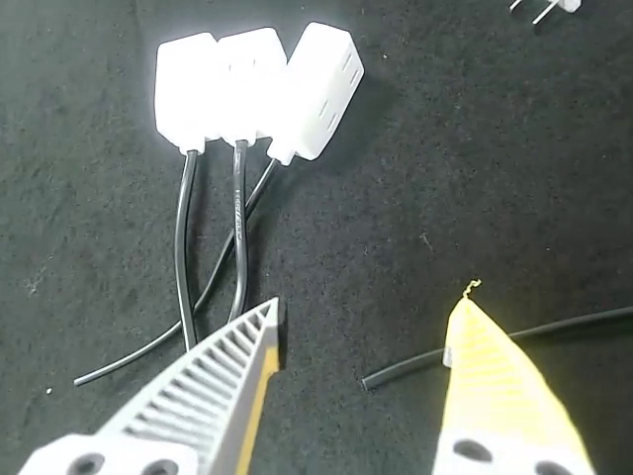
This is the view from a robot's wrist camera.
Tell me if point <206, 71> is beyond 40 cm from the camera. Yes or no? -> no
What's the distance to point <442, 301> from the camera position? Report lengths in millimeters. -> ~170 mm
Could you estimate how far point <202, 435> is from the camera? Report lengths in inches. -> ~3.0 in
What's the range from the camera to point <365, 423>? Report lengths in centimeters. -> ~16.6 cm
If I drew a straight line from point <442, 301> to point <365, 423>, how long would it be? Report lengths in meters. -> ~0.053 m
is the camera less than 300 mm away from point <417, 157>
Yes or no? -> yes
